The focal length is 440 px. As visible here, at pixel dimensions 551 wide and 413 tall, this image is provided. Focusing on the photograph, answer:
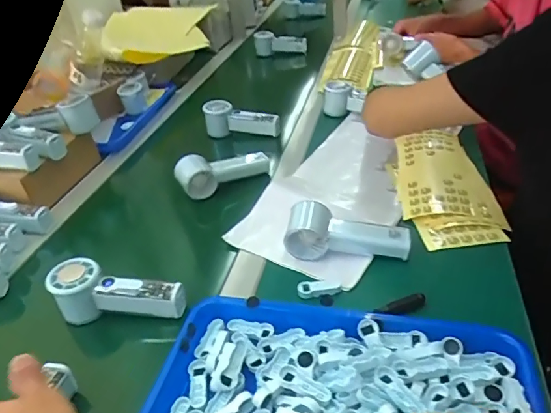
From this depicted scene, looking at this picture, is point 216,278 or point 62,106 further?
point 216,278

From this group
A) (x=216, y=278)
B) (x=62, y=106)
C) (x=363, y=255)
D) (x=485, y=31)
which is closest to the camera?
(x=363, y=255)

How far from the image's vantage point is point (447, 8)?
1239 mm

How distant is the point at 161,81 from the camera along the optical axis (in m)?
0.988

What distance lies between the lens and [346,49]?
105.2 centimetres

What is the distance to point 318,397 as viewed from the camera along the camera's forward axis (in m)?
0.387

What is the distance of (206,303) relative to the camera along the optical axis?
1.559 feet

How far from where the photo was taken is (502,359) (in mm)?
404

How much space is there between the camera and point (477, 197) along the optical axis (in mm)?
626

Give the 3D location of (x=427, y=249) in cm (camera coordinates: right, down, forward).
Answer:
(19.4, 5.4, 56.2)

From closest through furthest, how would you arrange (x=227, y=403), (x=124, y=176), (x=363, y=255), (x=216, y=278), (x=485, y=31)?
(x=227, y=403) < (x=363, y=255) < (x=124, y=176) < (x=485, y=31) < (x=216, y=278)

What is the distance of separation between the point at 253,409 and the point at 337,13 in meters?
1.053

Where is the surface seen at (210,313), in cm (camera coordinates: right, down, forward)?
(-7.0, 11.6, 47.8)

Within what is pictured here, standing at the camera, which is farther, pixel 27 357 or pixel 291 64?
pixel 291 64

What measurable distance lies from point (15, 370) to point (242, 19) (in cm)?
115.7

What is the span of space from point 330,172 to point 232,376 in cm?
38.9

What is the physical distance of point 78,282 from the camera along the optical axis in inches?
19.37

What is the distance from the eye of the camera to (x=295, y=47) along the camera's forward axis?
1150mm

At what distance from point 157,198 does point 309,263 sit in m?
0.744

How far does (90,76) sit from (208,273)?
0.739m

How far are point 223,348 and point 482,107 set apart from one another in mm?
373

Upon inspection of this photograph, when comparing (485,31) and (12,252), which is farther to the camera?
(485,31)

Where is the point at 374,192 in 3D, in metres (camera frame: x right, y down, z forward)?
(0.147, -0.021, 0.657)
